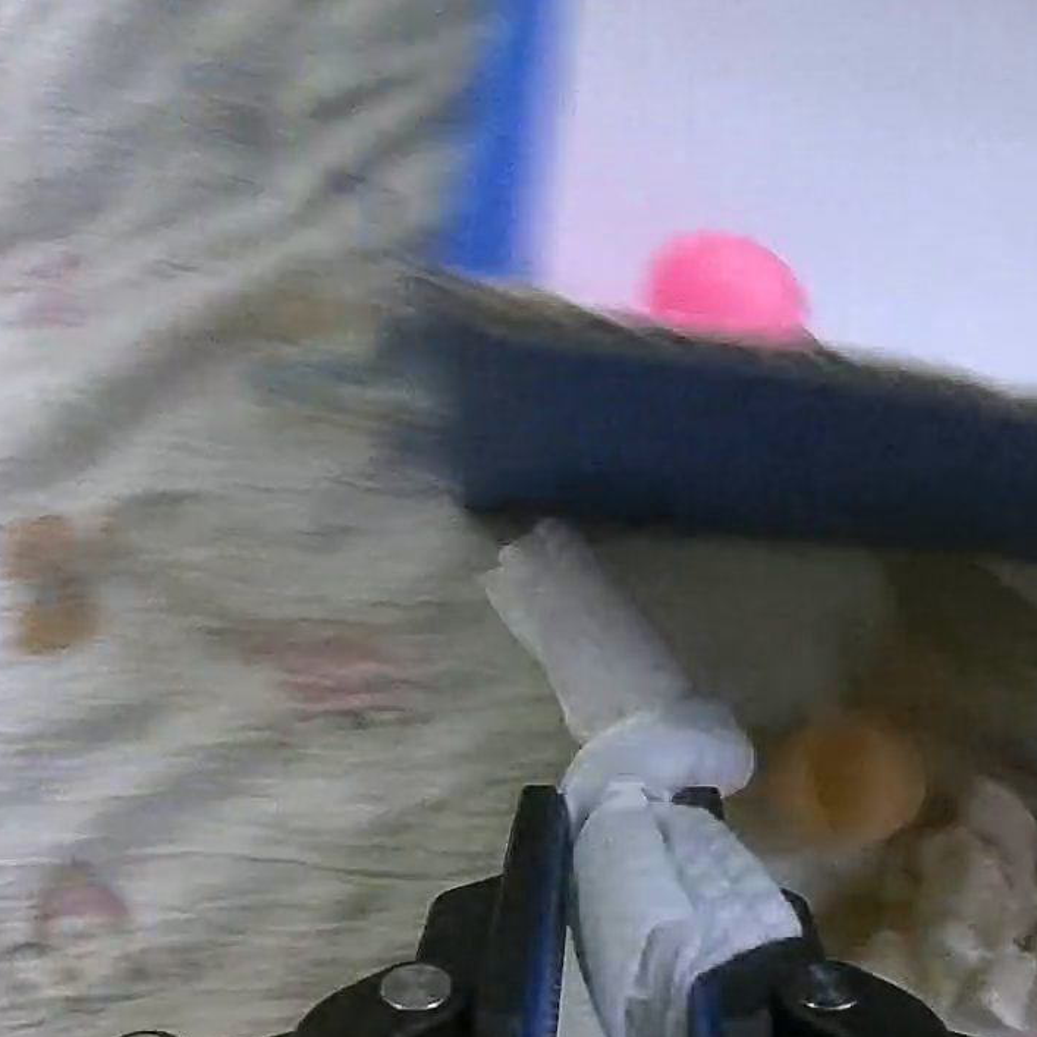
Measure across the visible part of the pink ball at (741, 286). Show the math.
Real span ≈ 2.8 cm
Edges: (647, 269), (807, 299)
Span in the image = √((807 - 647)² + (299 - 269)²) = 163 px
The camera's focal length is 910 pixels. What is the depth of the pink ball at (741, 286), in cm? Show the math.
Distance = focal length × real span / span in the image = 910 × 2.8 / 163 = 15.6 cm
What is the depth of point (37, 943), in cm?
13.3
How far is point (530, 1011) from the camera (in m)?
0.077
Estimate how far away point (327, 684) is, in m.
0.157
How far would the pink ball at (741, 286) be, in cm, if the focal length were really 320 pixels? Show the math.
Distance = focal length × real span / span in the image = 320 × 2.8 / 163 = 5.5 cm
